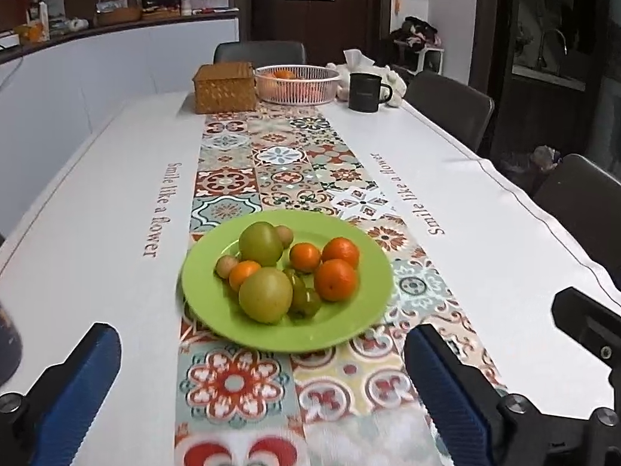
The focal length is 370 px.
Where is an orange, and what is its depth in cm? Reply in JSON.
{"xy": [334, 279], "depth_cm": 34.2}
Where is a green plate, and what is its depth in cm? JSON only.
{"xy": [211, 300], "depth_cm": 35.1}
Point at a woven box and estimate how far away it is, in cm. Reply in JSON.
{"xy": [222, 87], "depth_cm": 88.2}
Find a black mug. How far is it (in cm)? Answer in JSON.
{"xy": [364, 87], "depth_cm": 89.1}
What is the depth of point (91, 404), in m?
0.088
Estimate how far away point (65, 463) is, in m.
0.067
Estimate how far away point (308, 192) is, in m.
0.553
